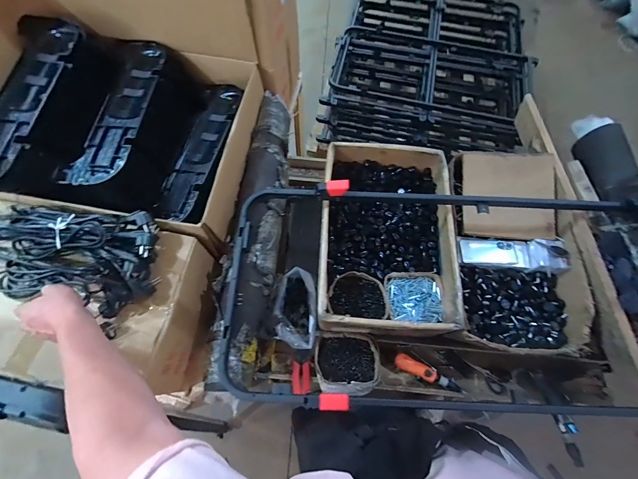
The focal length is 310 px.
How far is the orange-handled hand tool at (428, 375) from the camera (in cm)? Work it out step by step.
Edge pixels: (395, 357), (461, 391)
Actual span across the view: about 20.6 cm
Span in the image = sqrt((461 - 395)^2 + (391 - 357)^2) = 74 px
Depth = focal length * actual span / span in the image = 310 * 20.6 / 74 = 86.3 cm
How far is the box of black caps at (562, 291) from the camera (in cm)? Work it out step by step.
Edge pixels: (462, 298), (593, 298)
Actual span across the view: about 35.4 cm
Span in the image = 593 - 462 = 131 px
Depth = focal length * actual span / span in the image = 310 * 35.4 / 131 = 83.8 cm
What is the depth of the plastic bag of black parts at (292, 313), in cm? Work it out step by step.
Edge pixels: (295, 267), (295, 350)
Actual span across the view: about 22.9 cm
Span in the image = 350 - 267 = 83 px
Depth = focal length * actual span / span in the image = 310 * 22.9 / 83 = 85.5 cm
